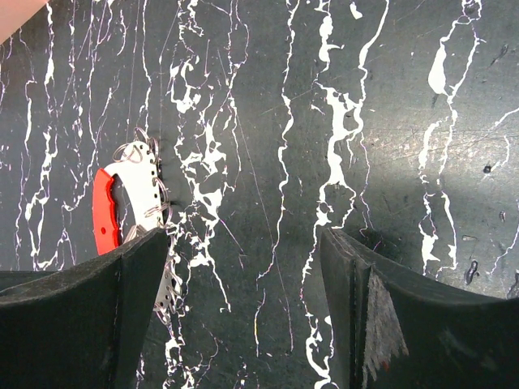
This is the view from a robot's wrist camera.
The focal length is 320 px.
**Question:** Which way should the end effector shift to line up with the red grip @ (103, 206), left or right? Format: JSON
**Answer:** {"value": "left"}

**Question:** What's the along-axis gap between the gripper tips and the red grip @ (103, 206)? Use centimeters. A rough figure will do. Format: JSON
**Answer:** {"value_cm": 11}

